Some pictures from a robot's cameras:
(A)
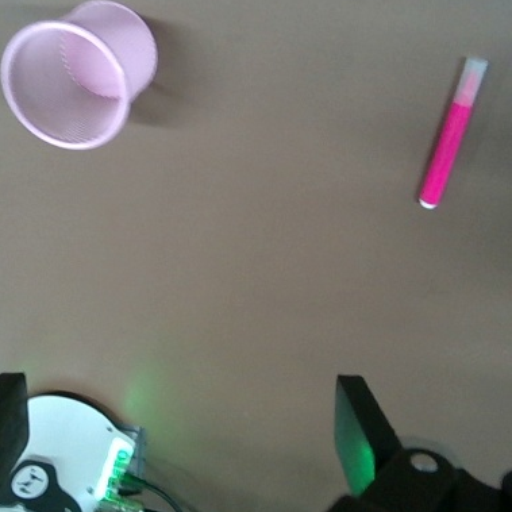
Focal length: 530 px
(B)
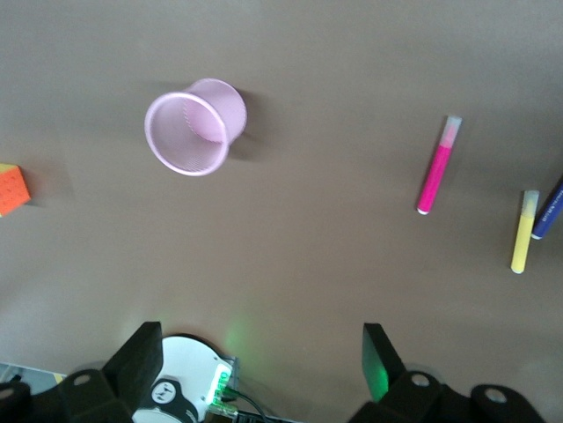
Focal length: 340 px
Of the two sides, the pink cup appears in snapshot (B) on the left.
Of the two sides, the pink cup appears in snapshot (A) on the left.
